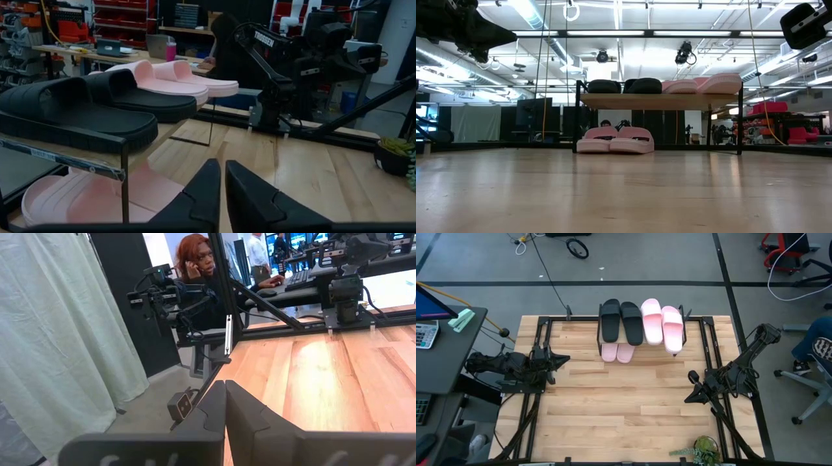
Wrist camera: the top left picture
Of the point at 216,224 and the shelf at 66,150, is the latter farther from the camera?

yes

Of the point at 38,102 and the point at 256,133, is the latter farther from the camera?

yes

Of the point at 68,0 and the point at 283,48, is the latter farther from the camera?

no

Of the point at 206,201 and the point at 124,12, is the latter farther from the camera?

yes

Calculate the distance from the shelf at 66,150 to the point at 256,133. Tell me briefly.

Just about 587 millimeters.

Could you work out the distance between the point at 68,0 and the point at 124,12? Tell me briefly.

Best guess: 1503 millimeters.

